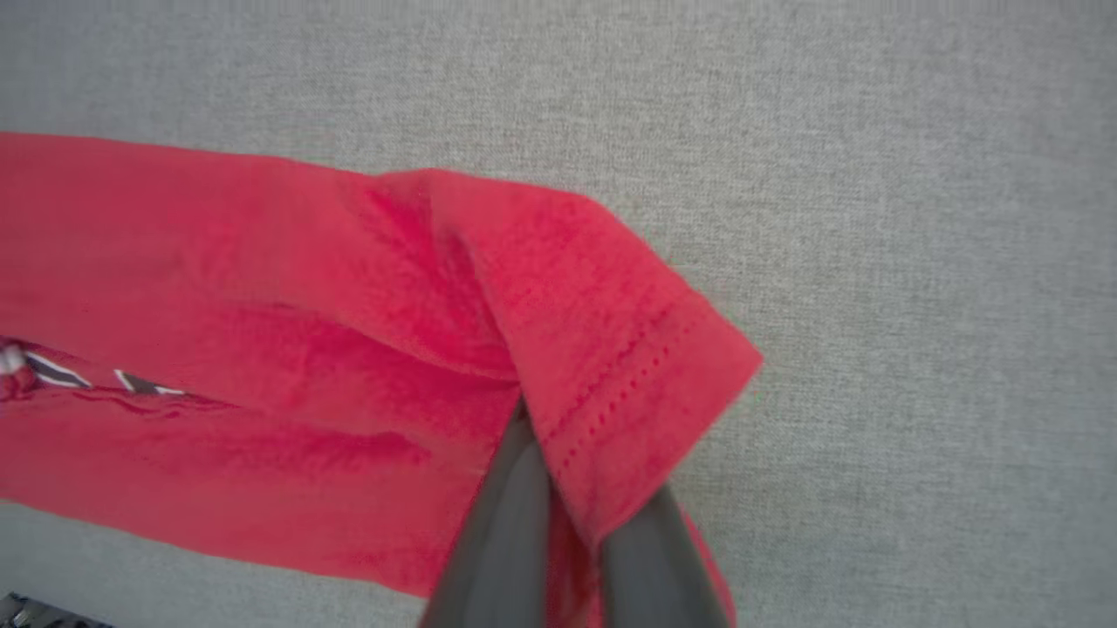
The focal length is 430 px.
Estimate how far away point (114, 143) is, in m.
0.158
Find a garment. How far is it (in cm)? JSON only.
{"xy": [263, 306], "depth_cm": 14.7}
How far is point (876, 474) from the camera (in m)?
0.128
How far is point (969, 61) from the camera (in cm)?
12.8
